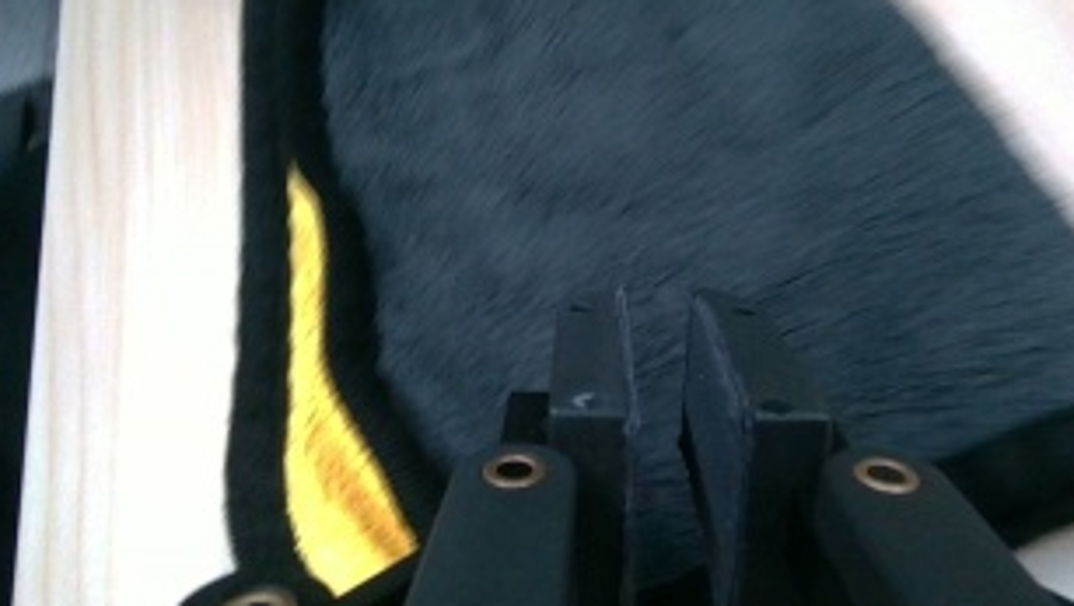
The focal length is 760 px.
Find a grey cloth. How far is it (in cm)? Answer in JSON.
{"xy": [648, 110], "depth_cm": 17.2}
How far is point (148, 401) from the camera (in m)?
0.157
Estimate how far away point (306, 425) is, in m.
0.126
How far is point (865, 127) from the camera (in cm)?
16.2
